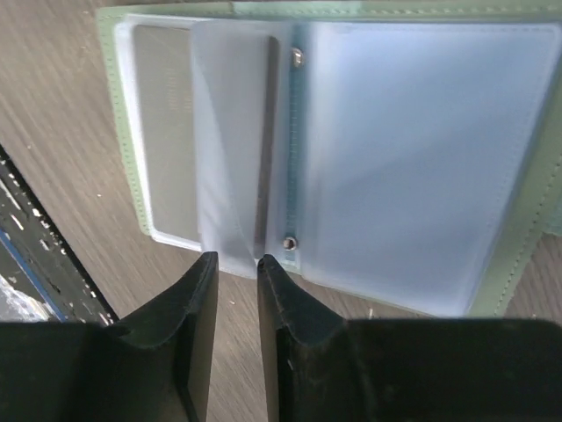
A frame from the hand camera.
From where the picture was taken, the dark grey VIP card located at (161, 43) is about 13 cm away.
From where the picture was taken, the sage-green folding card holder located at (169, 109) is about 14 cm away.
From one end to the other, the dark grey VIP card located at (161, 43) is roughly 8 cm.
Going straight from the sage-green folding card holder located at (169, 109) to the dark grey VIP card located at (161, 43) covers 2 cm.
